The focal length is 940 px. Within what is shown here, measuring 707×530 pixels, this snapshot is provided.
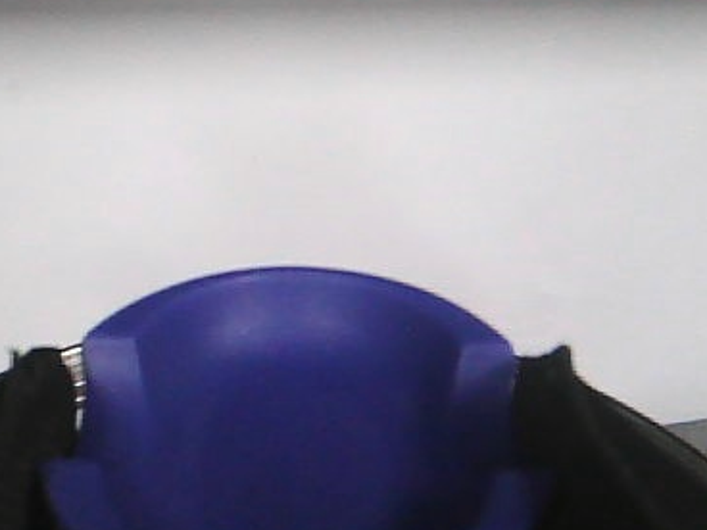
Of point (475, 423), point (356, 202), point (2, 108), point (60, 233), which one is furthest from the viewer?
point (356, 202)

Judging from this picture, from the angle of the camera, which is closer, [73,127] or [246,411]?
[246,411]

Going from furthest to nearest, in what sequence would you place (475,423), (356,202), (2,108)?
(356,202) → (2,108) → (475,423)

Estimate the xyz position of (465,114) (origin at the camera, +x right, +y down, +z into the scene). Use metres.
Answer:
(0.053, -0.070, 0.442)

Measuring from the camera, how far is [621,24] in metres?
0.446

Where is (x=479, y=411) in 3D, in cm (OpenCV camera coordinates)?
(1.5, 1.8, 12.1)

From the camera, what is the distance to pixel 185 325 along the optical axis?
12.9cm

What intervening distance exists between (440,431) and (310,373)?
2.0 centimetres

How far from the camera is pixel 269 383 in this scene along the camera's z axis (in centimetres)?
13.1

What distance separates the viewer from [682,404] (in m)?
0.582

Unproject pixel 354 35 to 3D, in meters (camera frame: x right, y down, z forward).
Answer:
(0.001, -0.100, 0.405)

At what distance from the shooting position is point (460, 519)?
0.112m

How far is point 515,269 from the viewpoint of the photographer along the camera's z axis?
49.4cm

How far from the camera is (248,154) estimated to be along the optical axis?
416 millimetres

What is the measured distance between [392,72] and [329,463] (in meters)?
0.317

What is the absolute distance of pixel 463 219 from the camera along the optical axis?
0.470m

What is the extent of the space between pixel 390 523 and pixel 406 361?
0.023 metres

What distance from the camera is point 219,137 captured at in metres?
0.408

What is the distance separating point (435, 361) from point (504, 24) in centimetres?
32.6

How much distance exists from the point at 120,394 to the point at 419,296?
0.044m

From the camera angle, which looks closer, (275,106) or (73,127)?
(73,127)

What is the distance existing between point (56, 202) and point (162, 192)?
4.5 centimetres

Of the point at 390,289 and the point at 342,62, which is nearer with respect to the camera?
the point at 390,289
